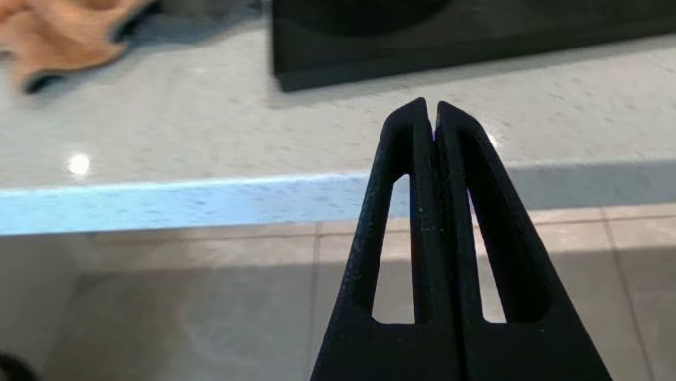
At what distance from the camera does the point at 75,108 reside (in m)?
0.412

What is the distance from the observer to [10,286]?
1150mm

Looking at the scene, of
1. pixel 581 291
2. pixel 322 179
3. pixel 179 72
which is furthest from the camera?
pixel 581 291

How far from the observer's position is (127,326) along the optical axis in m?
1.297

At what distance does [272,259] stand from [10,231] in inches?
37.68

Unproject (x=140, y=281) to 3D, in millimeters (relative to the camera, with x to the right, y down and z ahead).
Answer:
(-401, 184, 1357)

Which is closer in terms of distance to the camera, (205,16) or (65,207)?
(65,207)

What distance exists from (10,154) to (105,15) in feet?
0.337

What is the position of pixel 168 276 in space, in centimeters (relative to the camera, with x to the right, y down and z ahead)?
(-34.5, 17.4, 135.5)

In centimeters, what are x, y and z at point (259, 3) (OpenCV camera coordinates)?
(-5.5, -13.2, 45.2)

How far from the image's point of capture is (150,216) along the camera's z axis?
385 mm

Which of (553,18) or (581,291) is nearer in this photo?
(553,18)

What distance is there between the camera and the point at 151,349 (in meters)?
1.260

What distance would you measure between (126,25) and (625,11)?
0.328 metres

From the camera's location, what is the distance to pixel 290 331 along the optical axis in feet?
4.084

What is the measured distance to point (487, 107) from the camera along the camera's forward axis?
1.215 feet

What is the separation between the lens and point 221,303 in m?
1.302

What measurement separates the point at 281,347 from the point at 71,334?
419mm

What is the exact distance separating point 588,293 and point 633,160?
0.939 m

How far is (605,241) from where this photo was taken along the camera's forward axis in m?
1.254

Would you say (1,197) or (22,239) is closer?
(1,197)

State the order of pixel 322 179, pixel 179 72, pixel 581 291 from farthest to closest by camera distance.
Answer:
pixel 581 291, pixel 179 72, pixel 322 179

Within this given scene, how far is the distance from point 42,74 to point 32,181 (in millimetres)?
76
